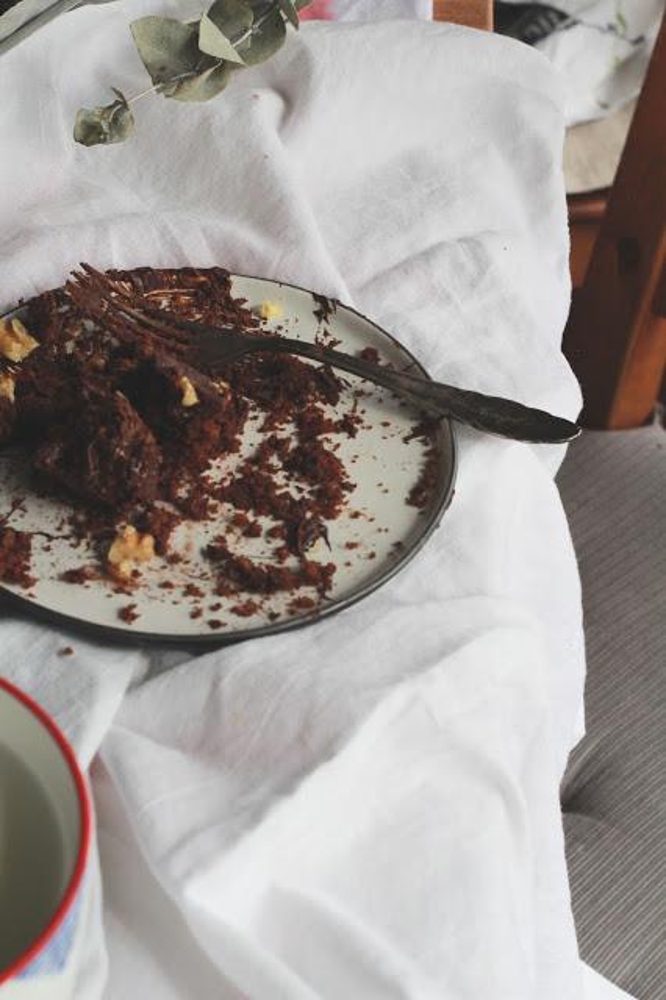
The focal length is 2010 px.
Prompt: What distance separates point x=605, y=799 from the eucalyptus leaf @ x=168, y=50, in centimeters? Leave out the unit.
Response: 43.3

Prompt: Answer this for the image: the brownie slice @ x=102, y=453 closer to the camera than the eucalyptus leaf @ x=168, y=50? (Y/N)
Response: Y

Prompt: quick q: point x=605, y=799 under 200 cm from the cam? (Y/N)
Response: Y

